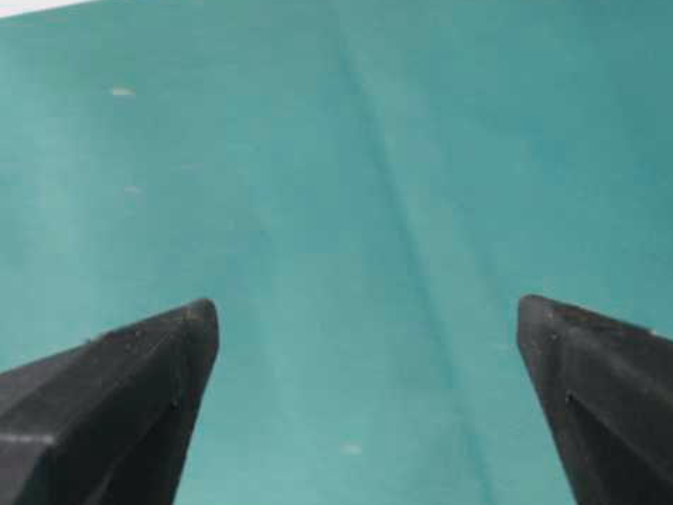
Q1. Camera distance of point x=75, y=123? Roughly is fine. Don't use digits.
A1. Twenty-five centimetres.

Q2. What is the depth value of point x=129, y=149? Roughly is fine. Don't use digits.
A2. Twenty-five centimetres.

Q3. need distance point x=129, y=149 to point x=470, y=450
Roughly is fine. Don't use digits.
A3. Twelve centimetres.

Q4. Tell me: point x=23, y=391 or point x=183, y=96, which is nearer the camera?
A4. Point x=23, y=391.

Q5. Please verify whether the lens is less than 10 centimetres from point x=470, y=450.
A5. No.

